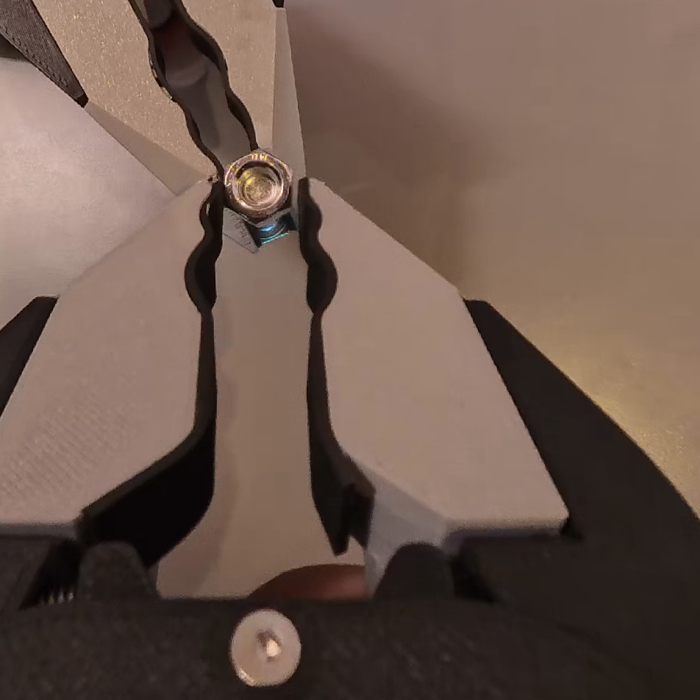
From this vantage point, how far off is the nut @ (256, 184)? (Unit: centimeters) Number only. 14.2
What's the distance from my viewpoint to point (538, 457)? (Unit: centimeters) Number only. 7.8
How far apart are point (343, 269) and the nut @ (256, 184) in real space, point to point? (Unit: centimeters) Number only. 5.3
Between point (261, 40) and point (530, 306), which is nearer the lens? point (261, 40)
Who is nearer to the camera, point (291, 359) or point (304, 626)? point (304, 626)
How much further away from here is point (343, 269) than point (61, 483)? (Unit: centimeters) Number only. 3.5
